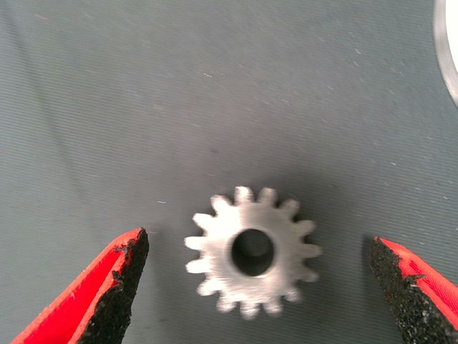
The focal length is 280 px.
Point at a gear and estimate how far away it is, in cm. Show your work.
Location: (265, 288)
Endpoints: (188, 271), (302, 238)
Apparent span = √((302 - 188)² + (271 - 238)²) = 119 px
True span ≈ 3.8 cm
Depth = focal length × true span / apparent span = 280 × 3.8 / 119 = 8.9 cm
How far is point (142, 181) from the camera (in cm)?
11.2
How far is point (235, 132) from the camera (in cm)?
11.0
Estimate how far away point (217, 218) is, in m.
0.09
